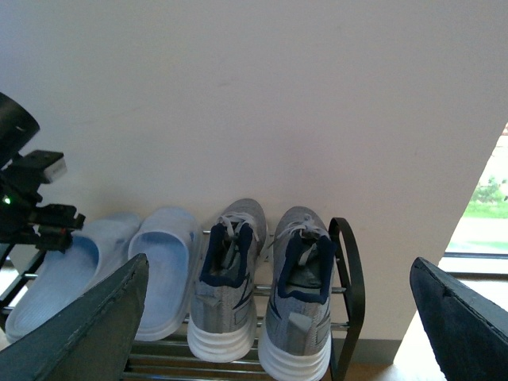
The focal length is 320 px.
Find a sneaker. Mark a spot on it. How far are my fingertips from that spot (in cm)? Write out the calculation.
Where the fingertips would meet: pixel (279, 265), depth: about 10.0 cm
Sneaker: pixel (223, 321), depth: about 35.2 cm
Forward = object depth - fingertip depth = 35.2 - 10.0 = 25.2 cm
Right of the fingertips: about -4.2 cm
Down from the fingertips: about 12.0 cm
Distance = sqrt(forward^2 + right^2 + down^2) = sqrt(25.2^2 + (-4.2)^2 + 12.0^2) = 28.2 cm
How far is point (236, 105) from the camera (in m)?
0.471
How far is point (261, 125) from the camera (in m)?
0.486
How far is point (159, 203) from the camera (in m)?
0.568
